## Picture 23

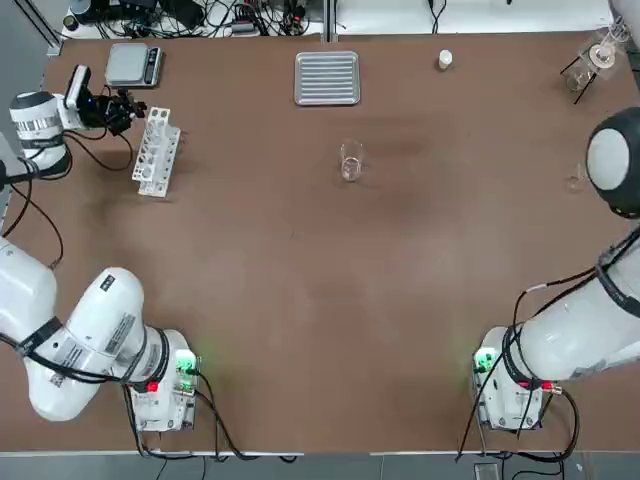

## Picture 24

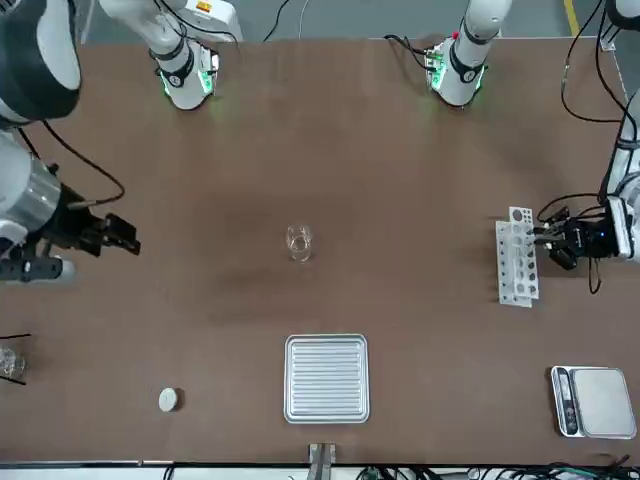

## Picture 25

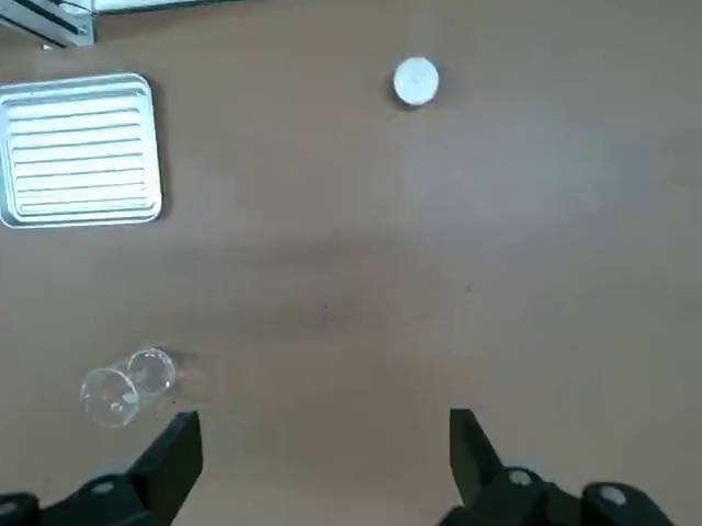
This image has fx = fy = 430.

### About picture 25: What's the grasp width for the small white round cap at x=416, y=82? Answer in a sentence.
It's about 5.4 centimetres across.

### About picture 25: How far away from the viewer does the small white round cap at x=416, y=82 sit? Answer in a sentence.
I'd estimate 49.2 centimetres.

